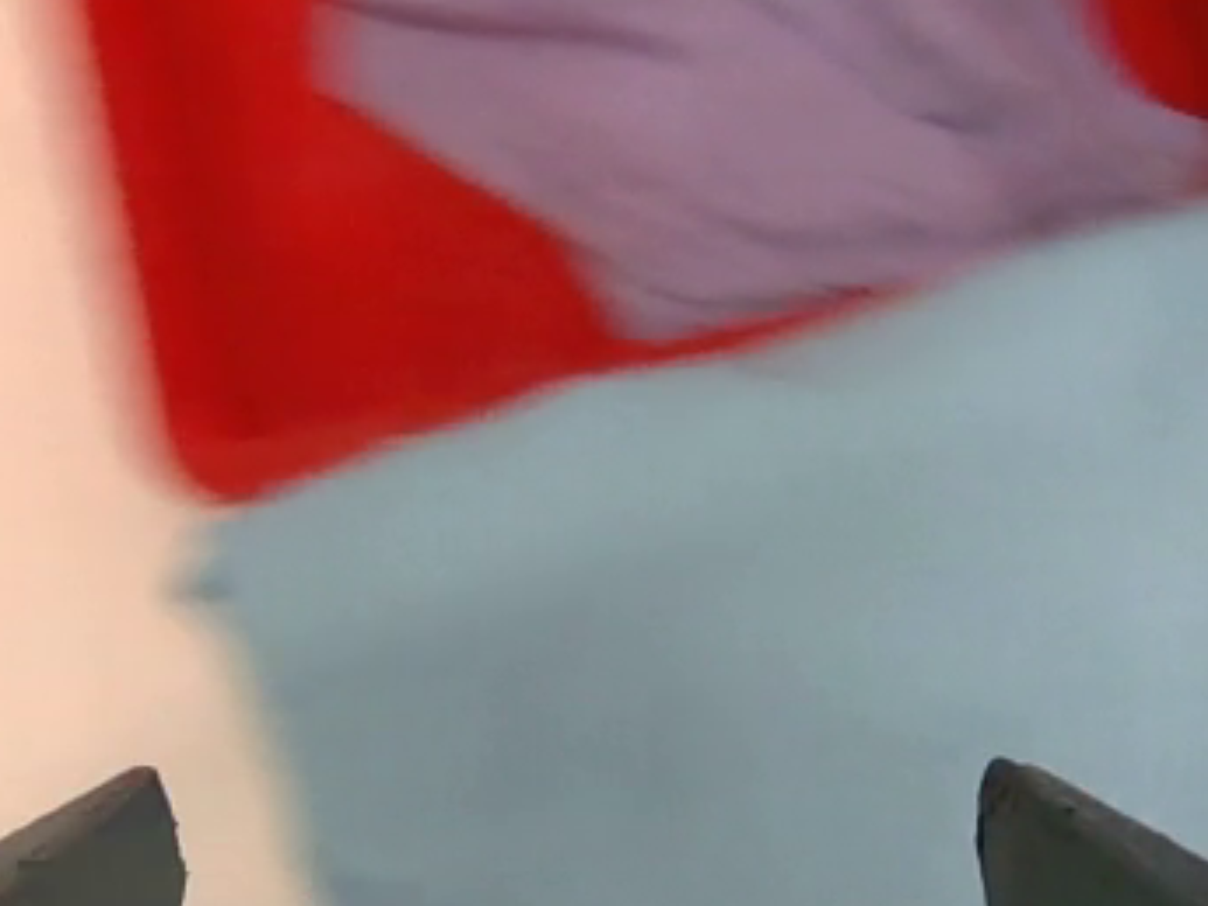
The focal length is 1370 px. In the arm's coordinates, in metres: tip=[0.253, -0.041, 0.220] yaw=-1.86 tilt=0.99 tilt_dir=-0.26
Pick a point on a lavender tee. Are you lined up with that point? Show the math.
Lavender tee: at (768, 26)
Going straight down, the gripper lands at: (624, 790)
Error right in the picture ≈ 0.037 m
Error up in the picture ≈ 0.188 m
Picture right, in the arm's axes = (cos(yaw), sin(yaw)) = (cos(-1.86), sin(-1.86)) = (-0.285, -0.958)
Picture up, in the arm's axes = (-sin(yaw), cos(yaw)) = (0.958, -0.285)
Move = error right * picture right + error up * picture up = 0.037 * (-0.285, -0.958) + 0.188 * (0.958, -0.285) = (0.170, -0.089) m
Goal = tip + move = (0.253, -0.041) + (0.170, -0.089) = (0.423, -0.130) m
Length of the move = sqrt(0.170^2 + (-0.089)^2) = 0.192 m
Lined up (within 0.02 m)? 0.192 >= 0.02, so no
